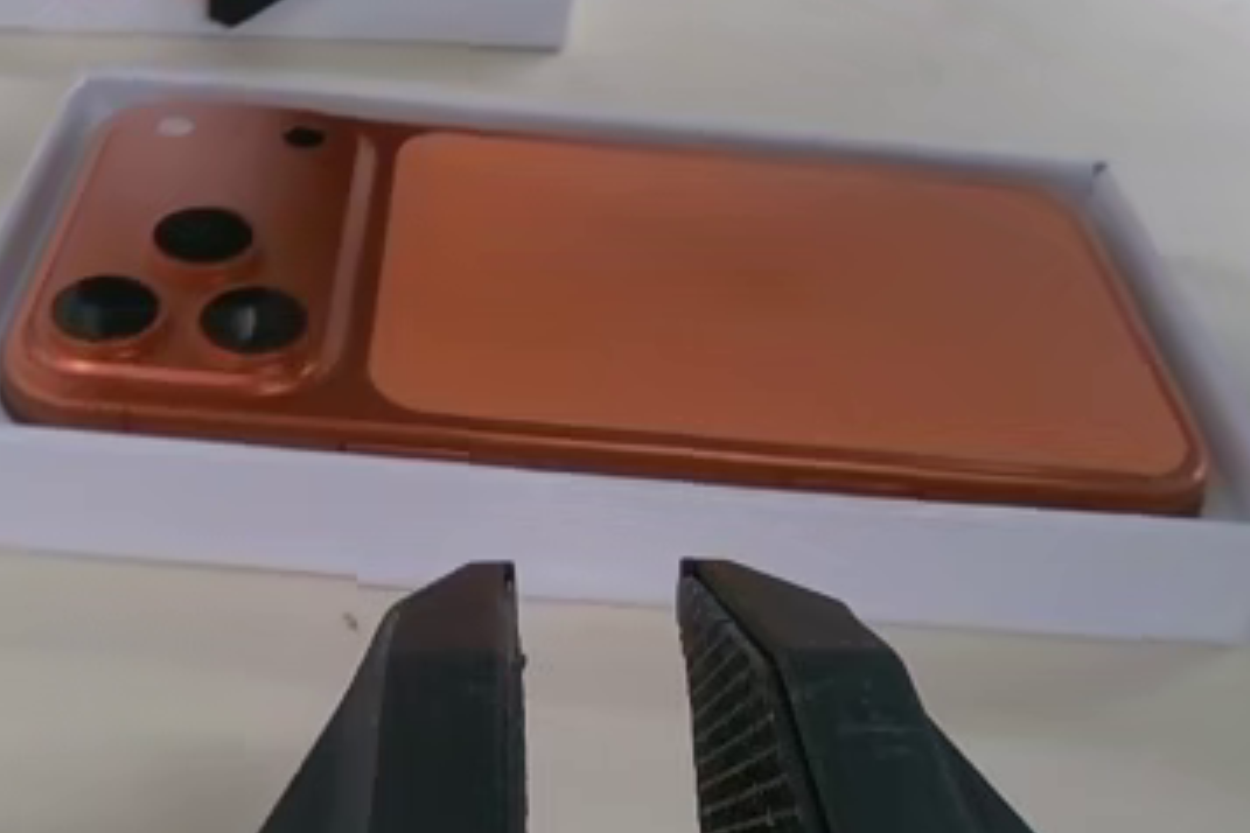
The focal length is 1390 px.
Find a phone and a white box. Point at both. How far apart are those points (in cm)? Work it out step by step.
Phone: at (264, 271), depth ≈ 19.4 cm
White box: at (22, 488), depth ≈ 17.5 cm
Difference across the image ≈ 4.1 cm
Depth difference = 19.4 - 17.5 = 1.9 cm
Straight-line distance = sqrt(difference across the image^2 + depth difference^2) = sqrt(4.1^2 + 1.9^2) = 4.5 cm
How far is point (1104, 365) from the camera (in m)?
0.200
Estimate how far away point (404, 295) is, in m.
0.194
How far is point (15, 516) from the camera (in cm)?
17.9
